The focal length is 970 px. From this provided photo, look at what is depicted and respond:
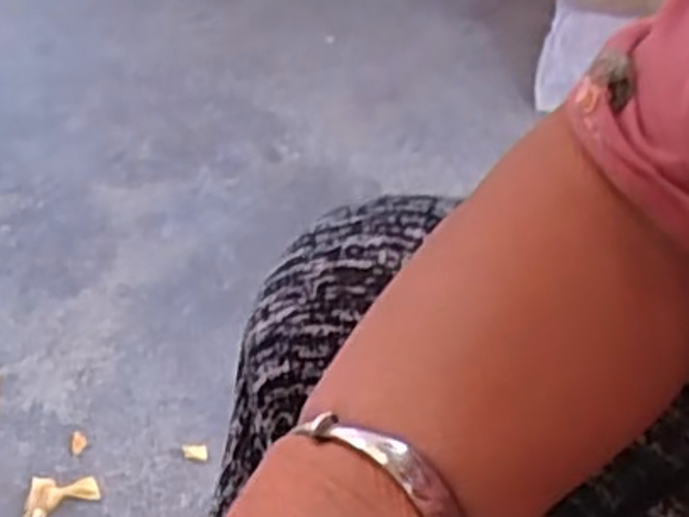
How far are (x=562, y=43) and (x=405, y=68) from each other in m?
0.224

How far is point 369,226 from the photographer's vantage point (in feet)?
1.143

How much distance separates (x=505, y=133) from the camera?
4.476 feet

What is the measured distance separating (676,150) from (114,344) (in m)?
0.767

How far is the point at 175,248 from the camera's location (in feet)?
3.588

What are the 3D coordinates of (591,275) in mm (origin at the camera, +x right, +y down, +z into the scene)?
(64, 4, 281)

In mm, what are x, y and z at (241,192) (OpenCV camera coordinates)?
(-132, -82, 1204)

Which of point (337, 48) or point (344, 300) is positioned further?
point (337, 48)

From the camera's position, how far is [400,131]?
4.398 ft

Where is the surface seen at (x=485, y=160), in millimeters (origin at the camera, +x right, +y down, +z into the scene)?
(173, -128, 1318)

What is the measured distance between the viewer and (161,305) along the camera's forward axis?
101.2 cm

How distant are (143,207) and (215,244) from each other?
0.119 metres

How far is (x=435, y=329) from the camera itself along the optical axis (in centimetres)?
27.3

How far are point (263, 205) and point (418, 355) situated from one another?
0.925 meters

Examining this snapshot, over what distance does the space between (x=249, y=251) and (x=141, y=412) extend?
0.890ft

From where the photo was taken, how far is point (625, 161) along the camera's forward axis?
10.91 inches

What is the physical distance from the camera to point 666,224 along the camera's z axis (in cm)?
28.4

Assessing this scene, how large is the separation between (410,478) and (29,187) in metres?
1.014

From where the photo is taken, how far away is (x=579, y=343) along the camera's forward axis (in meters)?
0.278
